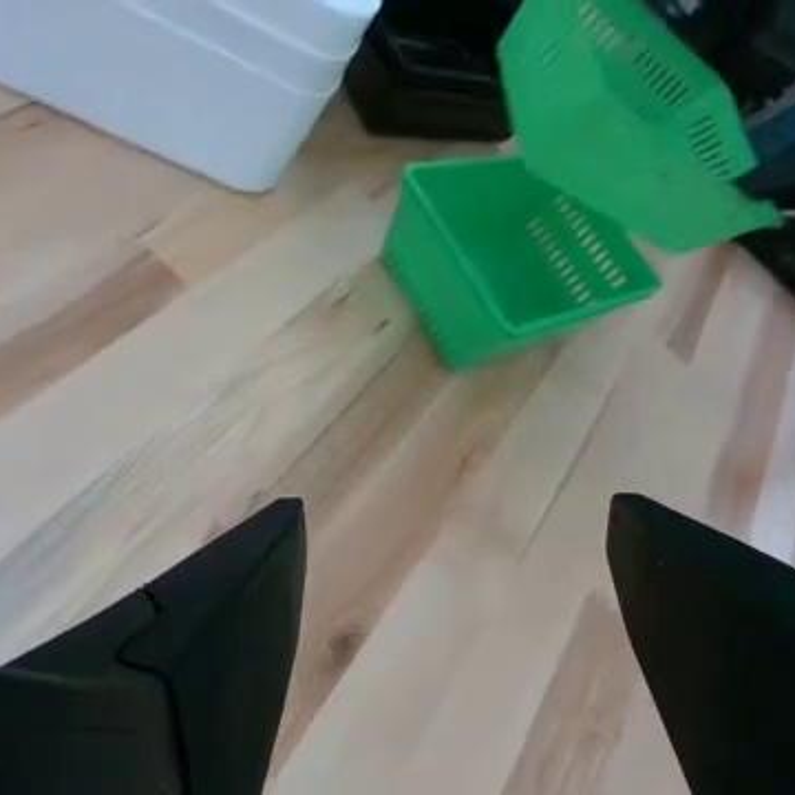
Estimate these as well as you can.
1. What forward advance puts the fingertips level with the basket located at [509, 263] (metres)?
I'd say 0.396 m.
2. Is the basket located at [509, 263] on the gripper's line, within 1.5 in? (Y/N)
N.
